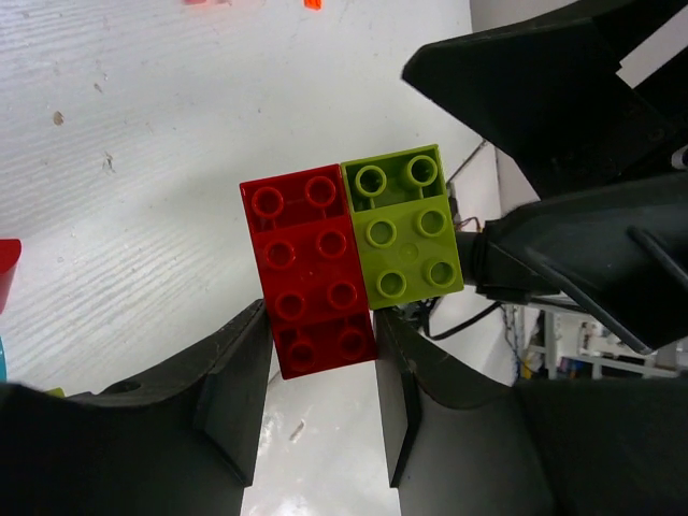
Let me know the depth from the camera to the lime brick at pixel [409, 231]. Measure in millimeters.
Roughly 133 mm from the viewpoint.
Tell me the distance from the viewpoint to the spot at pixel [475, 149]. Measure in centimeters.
It's roughly 64.0 cm from the lens.
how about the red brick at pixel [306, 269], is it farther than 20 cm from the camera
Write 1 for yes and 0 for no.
0
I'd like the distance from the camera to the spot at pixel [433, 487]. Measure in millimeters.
67 mm.
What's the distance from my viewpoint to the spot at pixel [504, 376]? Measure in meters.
0.918 m, roughly.
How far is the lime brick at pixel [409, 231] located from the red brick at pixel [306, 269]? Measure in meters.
It comes to 0.034 m.
